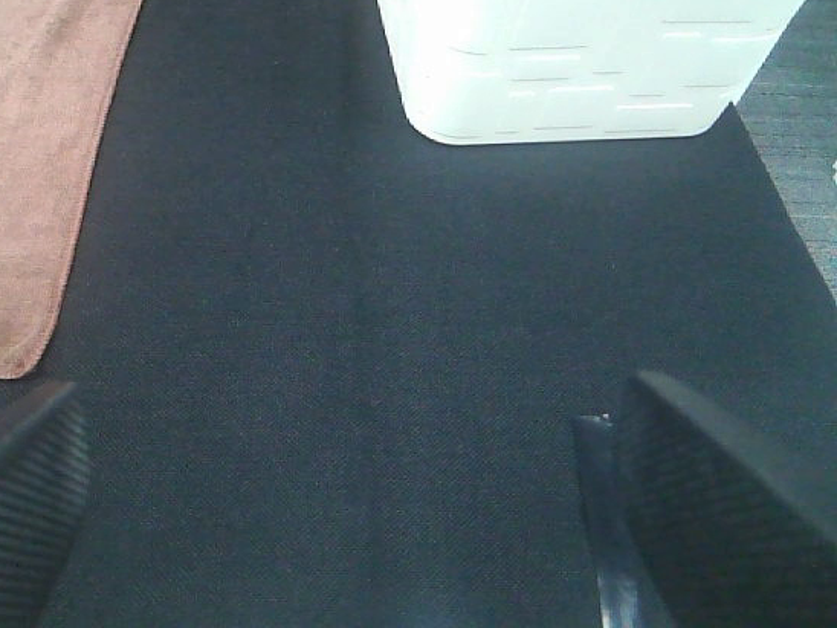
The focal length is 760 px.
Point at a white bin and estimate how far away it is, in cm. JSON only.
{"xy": [578, 32], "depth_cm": 40.9}
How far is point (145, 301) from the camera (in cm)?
40.3
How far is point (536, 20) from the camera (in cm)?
39.9
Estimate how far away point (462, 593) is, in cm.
32.5
